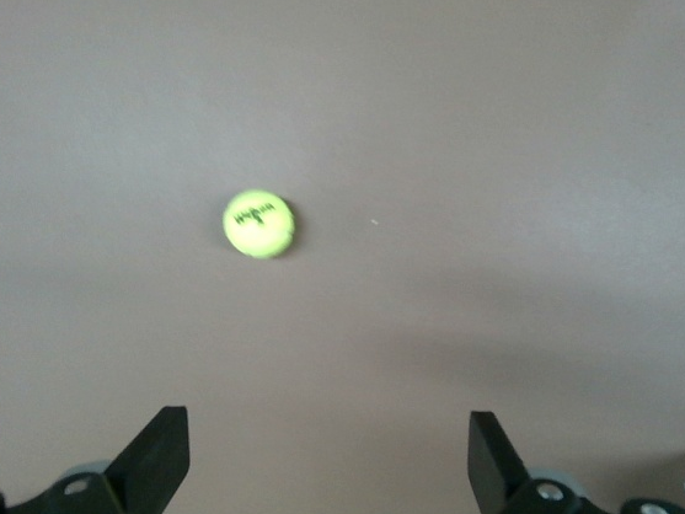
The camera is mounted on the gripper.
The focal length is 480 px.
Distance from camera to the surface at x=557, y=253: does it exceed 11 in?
Yes.
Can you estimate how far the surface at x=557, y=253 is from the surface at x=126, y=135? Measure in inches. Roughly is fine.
20 in.
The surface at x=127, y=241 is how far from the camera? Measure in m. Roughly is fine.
0.54 m.
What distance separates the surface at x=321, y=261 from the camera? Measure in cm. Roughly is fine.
54 cm.
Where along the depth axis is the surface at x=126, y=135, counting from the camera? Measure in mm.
533 mm.
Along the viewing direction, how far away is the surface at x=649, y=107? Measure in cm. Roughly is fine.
51 cm.
